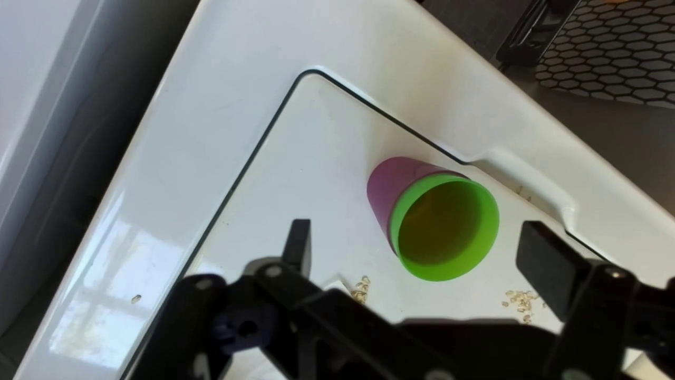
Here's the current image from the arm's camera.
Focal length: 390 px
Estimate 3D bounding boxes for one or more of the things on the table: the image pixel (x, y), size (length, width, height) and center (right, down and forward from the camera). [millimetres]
1. green cup: [440, 223]; [81, 76, 102]; [67, 11, 312] mm

